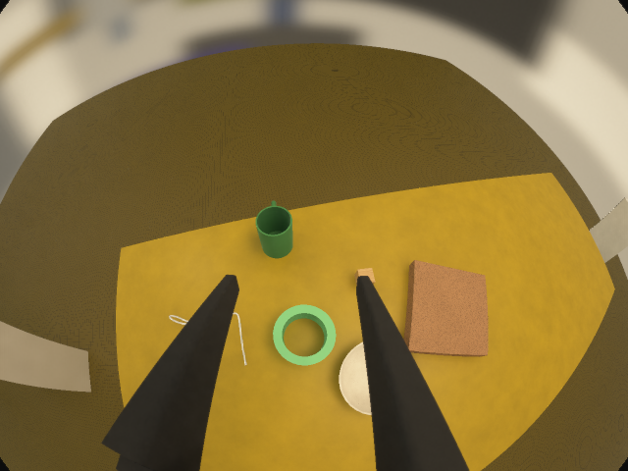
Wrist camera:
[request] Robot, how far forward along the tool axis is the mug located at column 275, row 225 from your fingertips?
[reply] 36.6 centimeters.
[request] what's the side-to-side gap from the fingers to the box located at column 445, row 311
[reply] Right by 27.8 centimeters.
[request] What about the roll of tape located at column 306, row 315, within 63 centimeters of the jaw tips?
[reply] Yes.
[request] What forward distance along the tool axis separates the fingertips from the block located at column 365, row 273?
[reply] 27.8 centimeters.
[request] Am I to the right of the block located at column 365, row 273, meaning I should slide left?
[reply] No.
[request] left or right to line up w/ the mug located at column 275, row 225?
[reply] Left.
